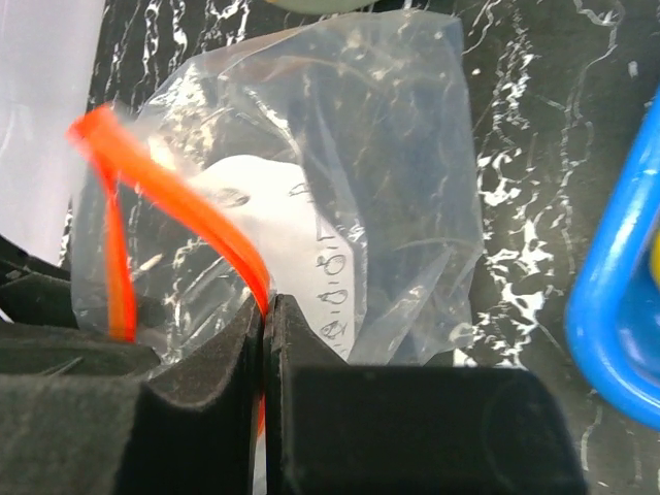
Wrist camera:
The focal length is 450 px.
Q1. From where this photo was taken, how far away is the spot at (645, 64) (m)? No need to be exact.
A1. About 0.32 m

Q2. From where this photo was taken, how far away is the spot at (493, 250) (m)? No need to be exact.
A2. About 0.35 m

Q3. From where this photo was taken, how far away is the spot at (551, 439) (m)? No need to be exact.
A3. About 0.03 m

